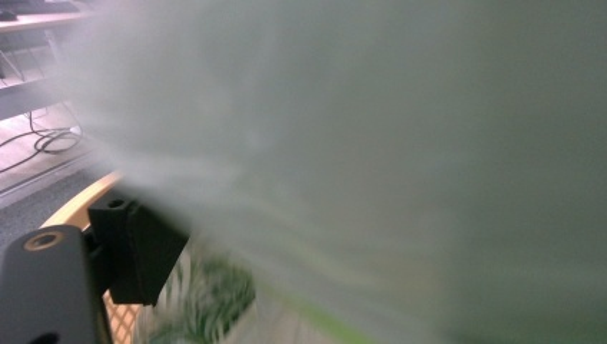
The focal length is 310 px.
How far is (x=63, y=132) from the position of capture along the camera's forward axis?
195.0 centimetres

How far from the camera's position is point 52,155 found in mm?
1753

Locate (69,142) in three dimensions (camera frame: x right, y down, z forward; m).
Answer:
(-1.419, -0.180, 1.866)

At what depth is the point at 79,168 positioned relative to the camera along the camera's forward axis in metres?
1.673

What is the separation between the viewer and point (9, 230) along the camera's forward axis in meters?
1.305

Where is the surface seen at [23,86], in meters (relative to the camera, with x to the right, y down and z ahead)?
(-1.419, -0.433, 1.563)

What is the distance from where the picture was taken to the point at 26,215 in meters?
1.375

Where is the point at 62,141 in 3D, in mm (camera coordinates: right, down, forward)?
(-1467, -189, 1871)

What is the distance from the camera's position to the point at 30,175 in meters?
1.598

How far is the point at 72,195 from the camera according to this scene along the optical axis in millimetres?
1502

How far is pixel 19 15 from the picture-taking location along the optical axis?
48.45 inches

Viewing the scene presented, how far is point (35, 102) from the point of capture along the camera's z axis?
5.343ft
